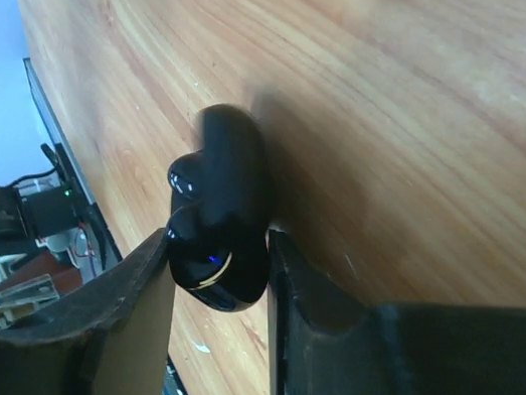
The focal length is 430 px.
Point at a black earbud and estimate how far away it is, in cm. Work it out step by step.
Pixel: (218, 178)
Edge pixels: (216, 308), (223, 105)
Apparent size = √((223 - 216)² + (308 - 105)²) = 203 px
Actual size ≈ 6.0 cm
Distance = focal length · actual size / apparent size = 430 · 6.0 / 203 = 12.7 cm
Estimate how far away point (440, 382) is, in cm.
3.1
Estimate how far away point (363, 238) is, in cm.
11.5
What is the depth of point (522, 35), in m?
0.067
